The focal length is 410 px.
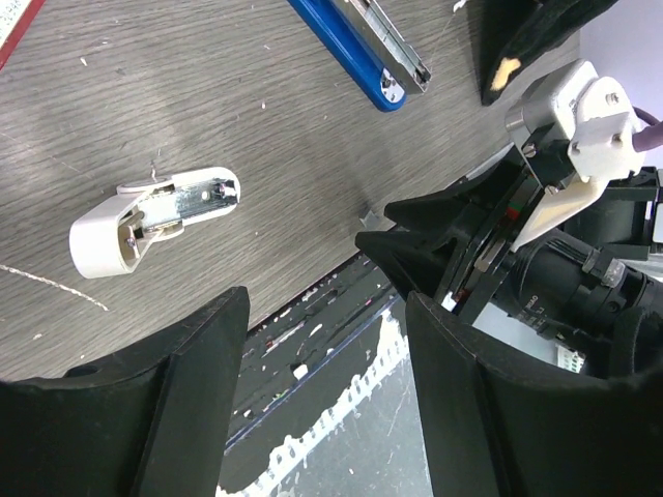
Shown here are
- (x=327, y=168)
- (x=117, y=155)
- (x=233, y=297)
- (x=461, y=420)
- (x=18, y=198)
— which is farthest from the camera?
(x=327, y=168)

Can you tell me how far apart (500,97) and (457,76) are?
0.285 ft

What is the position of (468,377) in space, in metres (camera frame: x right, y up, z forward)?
(0.028, -0.026, 0.083)

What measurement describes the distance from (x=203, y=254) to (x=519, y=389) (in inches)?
8.06

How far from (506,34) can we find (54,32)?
40.2 centimetres

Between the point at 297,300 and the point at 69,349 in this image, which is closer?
the point at 69,349

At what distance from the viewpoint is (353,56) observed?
272 mm

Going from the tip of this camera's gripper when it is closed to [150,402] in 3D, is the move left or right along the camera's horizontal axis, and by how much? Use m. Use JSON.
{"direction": "left", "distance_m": 0.030}

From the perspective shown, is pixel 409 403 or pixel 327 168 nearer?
pixel 327 168

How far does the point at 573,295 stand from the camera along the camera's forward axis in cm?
20.7

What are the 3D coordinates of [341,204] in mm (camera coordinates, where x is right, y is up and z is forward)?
(7, 34, 303)

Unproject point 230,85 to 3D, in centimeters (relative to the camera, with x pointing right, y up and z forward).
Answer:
(-5.7, 9.3, 22.8)

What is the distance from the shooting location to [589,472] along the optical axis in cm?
5.0

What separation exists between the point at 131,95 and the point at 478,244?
0.183 m

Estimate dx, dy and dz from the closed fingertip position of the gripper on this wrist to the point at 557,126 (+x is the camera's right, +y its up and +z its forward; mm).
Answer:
(90, 65, 7)

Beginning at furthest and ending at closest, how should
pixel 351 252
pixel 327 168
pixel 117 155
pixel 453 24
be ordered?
pixel 453 24, pixel 351 252, pixel 327 168, pixel 117 155

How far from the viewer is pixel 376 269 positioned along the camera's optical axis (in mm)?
345

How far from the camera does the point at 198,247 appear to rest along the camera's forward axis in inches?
9.22

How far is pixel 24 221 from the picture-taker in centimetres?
17.7

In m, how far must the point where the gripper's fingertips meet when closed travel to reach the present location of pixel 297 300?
0.147

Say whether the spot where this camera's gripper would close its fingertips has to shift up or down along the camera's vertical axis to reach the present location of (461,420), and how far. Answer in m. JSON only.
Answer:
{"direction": "down", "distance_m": 0.020}

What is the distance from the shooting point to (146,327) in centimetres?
22.2

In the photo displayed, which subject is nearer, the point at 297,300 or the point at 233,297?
the point at 233,297

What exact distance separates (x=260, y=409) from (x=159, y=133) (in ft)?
0.637

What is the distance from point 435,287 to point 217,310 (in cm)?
16.9

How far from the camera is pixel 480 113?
0.408 meters

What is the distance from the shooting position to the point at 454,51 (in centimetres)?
35.9
